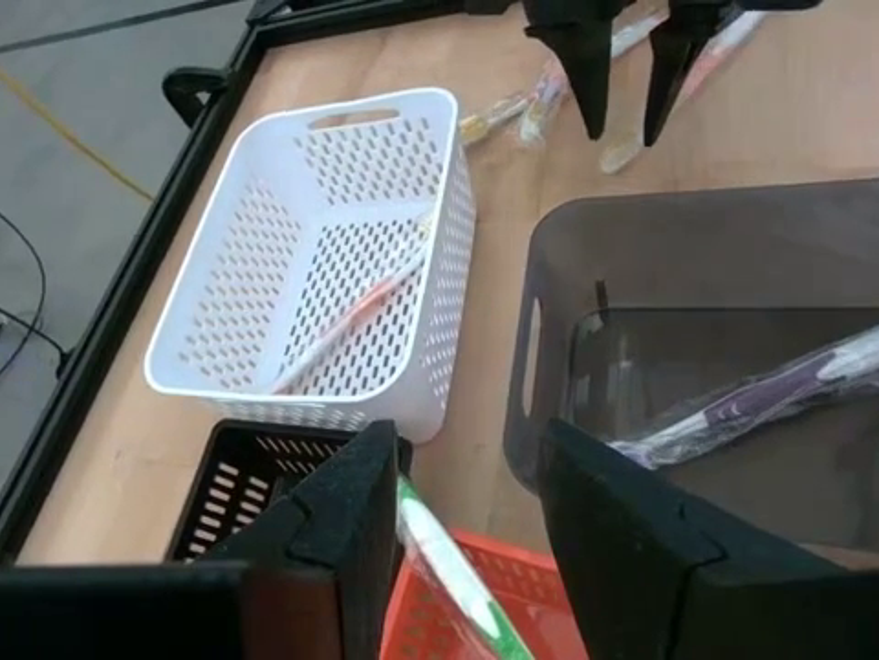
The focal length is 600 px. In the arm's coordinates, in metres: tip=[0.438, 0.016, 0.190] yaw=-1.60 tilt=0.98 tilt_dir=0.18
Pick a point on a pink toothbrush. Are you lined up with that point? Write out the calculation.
Pink toothbrush: at (350, 319)
Going straight down, the gripper lands at: (561, 611)
Offset right in the image: about -0.103 m
Offset up in the image: about 0.169 m
Image right, in the arm's axes = (cos(yaw), sin(yaw)) = (cos(-1.60), sin(-1.60)) = (-0.029, -1.000)
Image up, in the arm's axes = (-sin(yaw), cos(yaw)) = (1.000, -0.029)
Move = offset right * image right + offset up * image up = -0.103 * (-0.029, -1.000) + 0.169 * (1.000, -0.029) = (0.172, 0.098) m
Goal = tip + move = (0.438, 0.016) + (0.172, 0.098) = (0.610, 0.114) m
Length of the move = sqrt(0.172^2 + 0.098^2) = 0.198 m
Lined up (within 0.02 m)? 0.198 >= 0.02, so no
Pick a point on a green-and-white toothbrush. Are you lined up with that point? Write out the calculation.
Green-and-white toothbrush: at (444, 554)
Going straight down, the gripper lands at: (561, 611)
Offset right in the image: about -0.037 m
Offset up in the image: about 0.014 m
Image right, in the arm's axes = (cos(yaw), sin(yaw)) = (cos(-1.60), sin(-1.60)) = (-0.029, -1.000)
Image up, in the arm's axes = (-sin(yaw), cos(yaw)) = (1.000, -0.029)
Move = offset right * image right + offset up * image up = -0.037 * (-0.029, -1.000) + 0.014 * (1.000, -0.029) = (0.015, 0.037) m
Goal = tip + move = (0.438, 0.016) + (0.015, 0.037) = (0.453, 0.053) m
Length of the move = sqrt(0.015^2 + 0.037^2) = 0.040 m
Lined up (within 0.02 m)? 0.040 >= 0.02, so no
